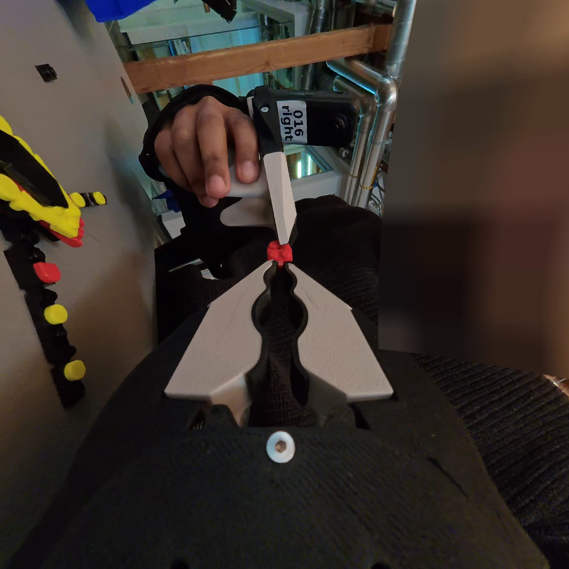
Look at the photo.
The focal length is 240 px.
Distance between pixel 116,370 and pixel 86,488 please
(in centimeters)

10 centimeters.

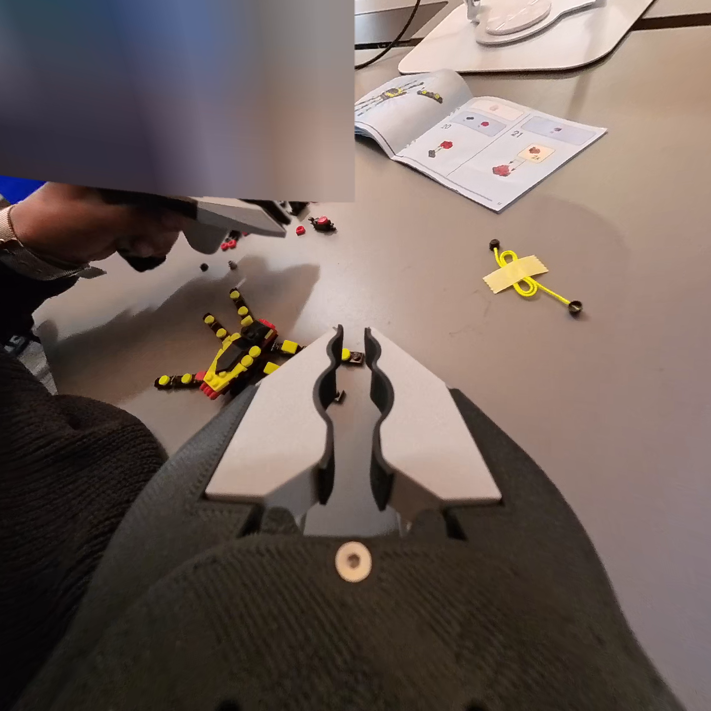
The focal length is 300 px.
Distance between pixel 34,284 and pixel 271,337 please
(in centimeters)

22 centimeters.

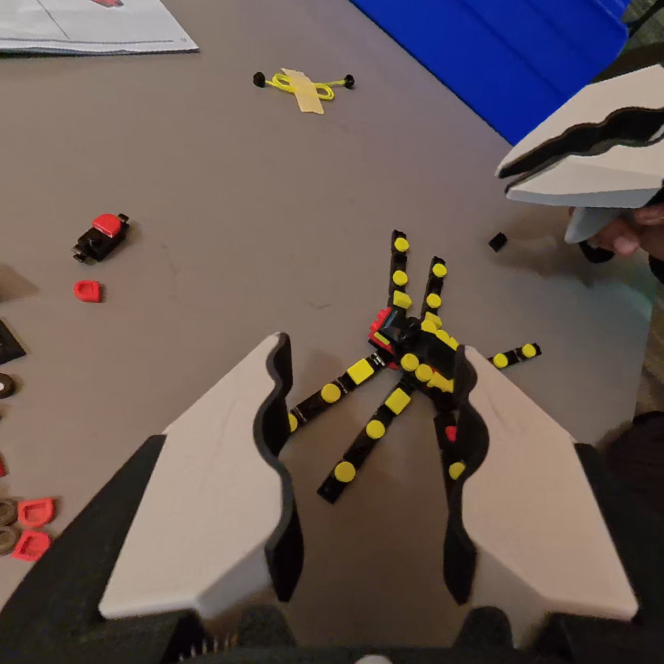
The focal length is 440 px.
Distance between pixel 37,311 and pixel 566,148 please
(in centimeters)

23 centimeters.

